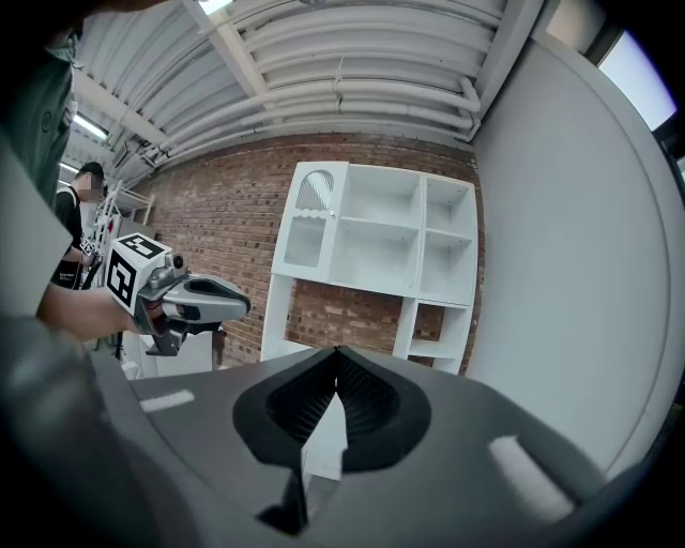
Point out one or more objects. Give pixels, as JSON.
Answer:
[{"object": "person", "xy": [66, 213]}]

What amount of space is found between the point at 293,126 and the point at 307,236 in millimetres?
1154

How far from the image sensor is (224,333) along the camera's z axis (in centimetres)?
116.5

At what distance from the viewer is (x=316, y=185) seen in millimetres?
803

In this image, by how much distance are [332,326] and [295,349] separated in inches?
11.16

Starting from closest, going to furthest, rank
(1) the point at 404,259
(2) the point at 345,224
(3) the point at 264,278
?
1. (2) the point at 345,224
2. (1) the point at 404,259
3. (3) the point at 264,278

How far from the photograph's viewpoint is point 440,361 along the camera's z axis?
78.1cm

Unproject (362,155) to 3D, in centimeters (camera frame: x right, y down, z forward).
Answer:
(17.3, -90.8, 113.0)

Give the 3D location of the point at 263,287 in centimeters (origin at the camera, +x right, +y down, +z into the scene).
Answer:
(-57.2, 12.9, 114.4)

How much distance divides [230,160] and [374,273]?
185.1cm

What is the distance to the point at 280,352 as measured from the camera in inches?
38.22

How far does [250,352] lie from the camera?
1.116 metres

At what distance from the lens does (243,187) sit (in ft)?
4.132

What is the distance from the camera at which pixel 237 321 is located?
1.155 metres

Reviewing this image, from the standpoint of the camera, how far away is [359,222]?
0.785 metres

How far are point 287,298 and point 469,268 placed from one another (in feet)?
3.430

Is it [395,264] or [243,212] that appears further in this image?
[243,212]
